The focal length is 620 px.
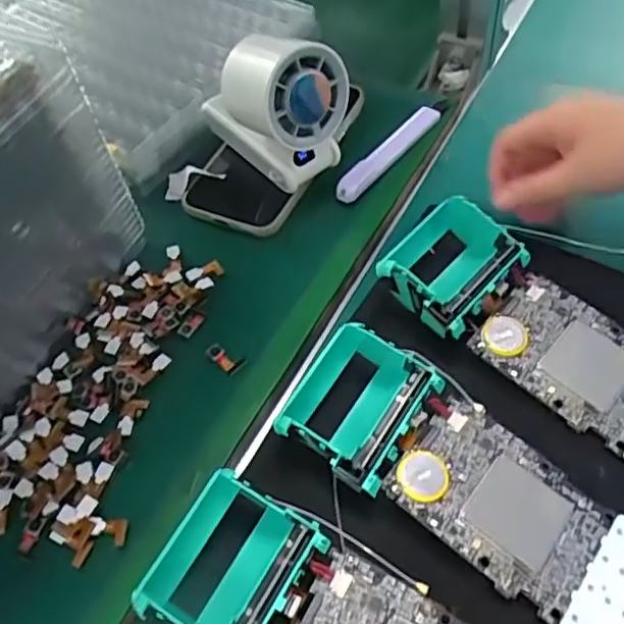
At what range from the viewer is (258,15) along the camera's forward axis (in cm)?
53.6

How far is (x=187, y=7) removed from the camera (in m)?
0.53

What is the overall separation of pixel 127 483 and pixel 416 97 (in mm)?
352

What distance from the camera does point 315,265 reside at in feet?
1.29

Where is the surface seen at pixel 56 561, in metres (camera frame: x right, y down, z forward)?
(-0.124, 0.121, 0.301)

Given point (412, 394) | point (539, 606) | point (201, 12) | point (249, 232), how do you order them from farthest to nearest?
point (201, 12) → point (249, 232) → point (412, 394) → point (539, 606)

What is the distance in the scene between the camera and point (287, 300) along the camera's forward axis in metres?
0.38

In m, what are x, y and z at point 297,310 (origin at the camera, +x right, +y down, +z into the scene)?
(-0.009, -0.001, 0.374)

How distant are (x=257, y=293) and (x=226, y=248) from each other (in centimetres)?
4.4

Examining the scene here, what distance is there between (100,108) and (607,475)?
0.41 m

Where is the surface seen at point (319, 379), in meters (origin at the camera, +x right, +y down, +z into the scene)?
(0.004, 0.037, 0.339)

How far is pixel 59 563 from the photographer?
30.0cm

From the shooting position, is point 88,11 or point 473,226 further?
point 88,11

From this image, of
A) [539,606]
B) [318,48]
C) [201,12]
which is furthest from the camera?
[201,12]

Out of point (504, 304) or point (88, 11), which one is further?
point (88, 11)

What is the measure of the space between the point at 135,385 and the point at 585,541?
246mm

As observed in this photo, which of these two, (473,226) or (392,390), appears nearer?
(392,390)

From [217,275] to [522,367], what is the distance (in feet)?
0.63

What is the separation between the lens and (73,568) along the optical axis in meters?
0.30

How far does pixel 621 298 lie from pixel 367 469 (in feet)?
0.64

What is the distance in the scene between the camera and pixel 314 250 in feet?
1.31

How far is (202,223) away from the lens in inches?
16.80

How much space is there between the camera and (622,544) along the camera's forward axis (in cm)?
29.0
